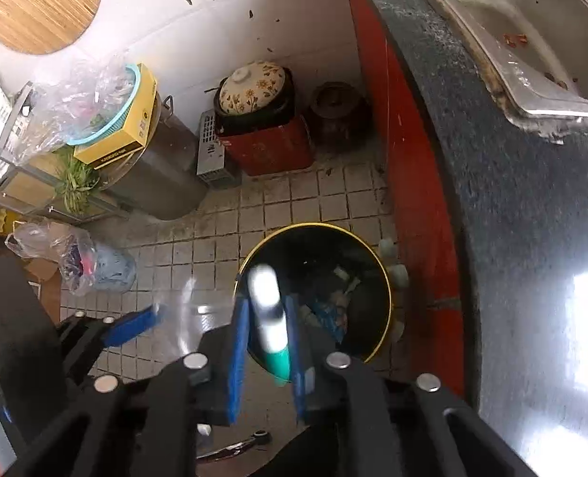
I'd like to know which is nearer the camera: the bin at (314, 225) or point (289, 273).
That would be the bin at (314, 225).
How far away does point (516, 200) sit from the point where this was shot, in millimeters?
Close to 135 mm.
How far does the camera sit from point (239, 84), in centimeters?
Estimated at 76.9 cm.
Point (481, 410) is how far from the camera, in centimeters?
11.4 cm or so.
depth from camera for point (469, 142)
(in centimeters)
I'd estimate 15.1 cm.
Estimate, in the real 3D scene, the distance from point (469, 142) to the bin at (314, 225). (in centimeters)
My estimate is 30.7 cm.
